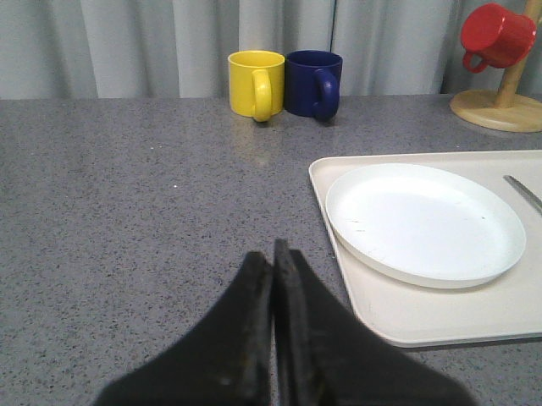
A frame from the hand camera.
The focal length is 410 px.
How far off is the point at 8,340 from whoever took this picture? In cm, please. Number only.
30.4
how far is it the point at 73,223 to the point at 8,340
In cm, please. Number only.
13.6
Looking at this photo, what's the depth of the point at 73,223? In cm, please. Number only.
41.7
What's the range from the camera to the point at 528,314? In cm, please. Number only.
32.9
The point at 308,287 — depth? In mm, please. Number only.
96
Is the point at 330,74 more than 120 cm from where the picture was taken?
No.
